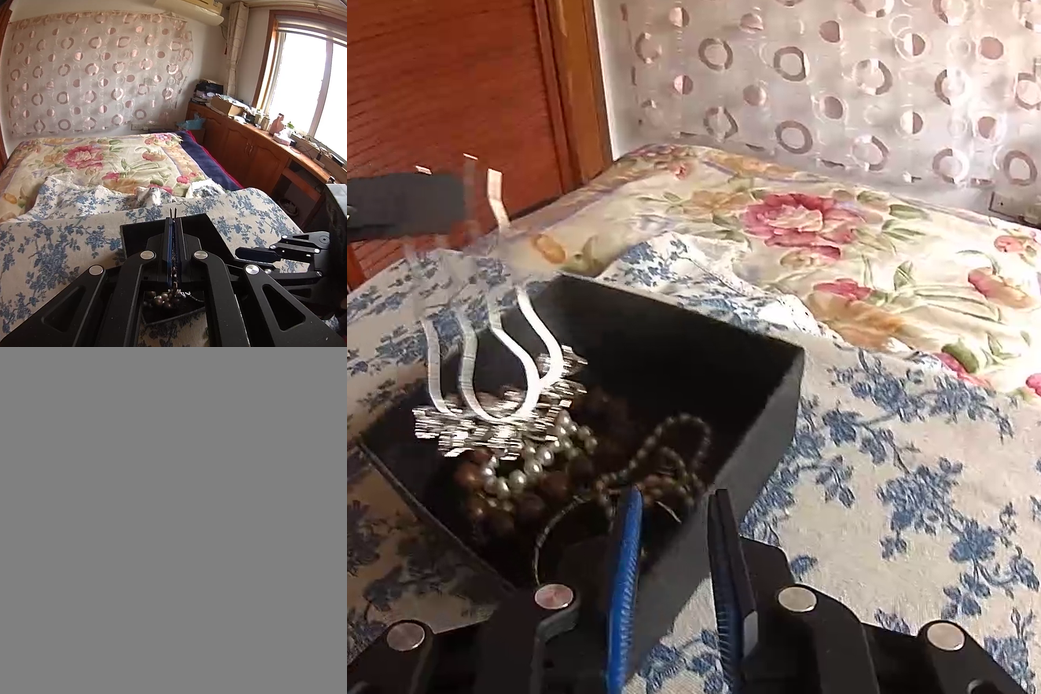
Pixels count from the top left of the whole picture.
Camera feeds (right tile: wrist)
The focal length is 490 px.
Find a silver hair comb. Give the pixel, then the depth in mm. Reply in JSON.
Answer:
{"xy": [496, 406], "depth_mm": 155}

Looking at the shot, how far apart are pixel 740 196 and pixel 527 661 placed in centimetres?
120.3

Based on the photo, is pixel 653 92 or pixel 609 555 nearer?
pixel 609 555

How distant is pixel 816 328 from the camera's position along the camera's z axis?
72.5cm

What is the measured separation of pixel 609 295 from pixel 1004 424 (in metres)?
0.21

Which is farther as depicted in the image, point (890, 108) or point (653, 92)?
point (653, 92)

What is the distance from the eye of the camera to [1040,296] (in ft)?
2.61

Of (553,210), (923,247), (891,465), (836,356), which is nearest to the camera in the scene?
(891,465)

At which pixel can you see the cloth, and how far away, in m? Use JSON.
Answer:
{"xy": [951, 563], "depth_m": 0.160}

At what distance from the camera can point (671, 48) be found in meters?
1.83

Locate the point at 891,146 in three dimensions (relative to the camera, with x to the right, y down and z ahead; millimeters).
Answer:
(790, -806, 1706)

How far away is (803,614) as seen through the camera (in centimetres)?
7.1

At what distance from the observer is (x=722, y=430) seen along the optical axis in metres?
0.21

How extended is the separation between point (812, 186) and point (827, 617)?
1250mm

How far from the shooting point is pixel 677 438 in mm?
214

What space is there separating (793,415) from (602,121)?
7.457 feet

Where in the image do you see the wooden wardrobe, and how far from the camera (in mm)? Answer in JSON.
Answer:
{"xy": [378, 52], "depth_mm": 669}

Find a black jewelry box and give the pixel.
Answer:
(755, 397)

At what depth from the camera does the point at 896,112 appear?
1613mm

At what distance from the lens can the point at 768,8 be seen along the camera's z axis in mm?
1562

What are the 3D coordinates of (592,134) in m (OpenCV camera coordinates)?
(-0.459, -0.999, 2.071)
